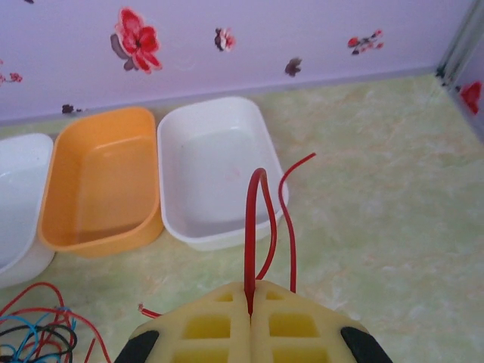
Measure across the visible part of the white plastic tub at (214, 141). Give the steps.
Physical size ≈ 16.7 cm
Edge pixels: (160, 177), (281, 169)
Size in the image = √((281 - 160)² + (177 - 169)²) = 121 px
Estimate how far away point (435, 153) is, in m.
0.462
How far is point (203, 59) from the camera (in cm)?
55.9
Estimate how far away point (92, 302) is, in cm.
38.4
